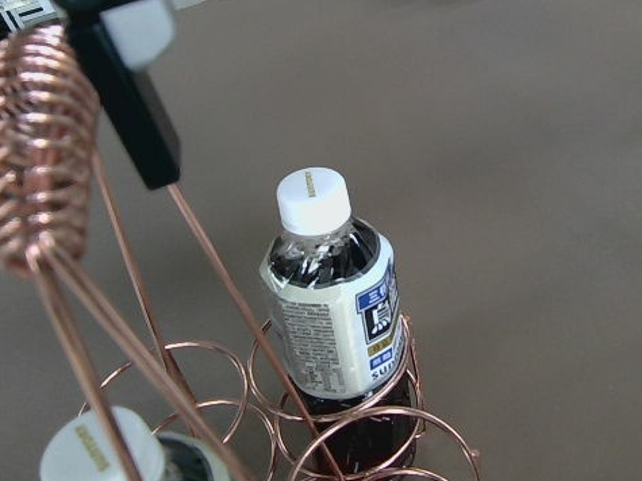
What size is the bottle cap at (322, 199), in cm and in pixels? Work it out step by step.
Physical size ≈ 2.9 cm
Edges: (278, 208), (347, 195)
Size in pixels = √((347 − 278)² + (208 − 195)²) = 70 px
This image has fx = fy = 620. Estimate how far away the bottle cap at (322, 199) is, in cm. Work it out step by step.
Depth = focal length × physical size / size in pixels = 620 × 2.9 / 70 = 25.7 cm
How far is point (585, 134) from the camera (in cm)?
63.8
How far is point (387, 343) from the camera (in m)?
0.299
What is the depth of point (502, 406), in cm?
41.8
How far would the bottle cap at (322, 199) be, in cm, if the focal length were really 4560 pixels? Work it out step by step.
Depth = focal length × physical size / size in pixels = 4560 × 2.9 / 70 = 188.9 cm
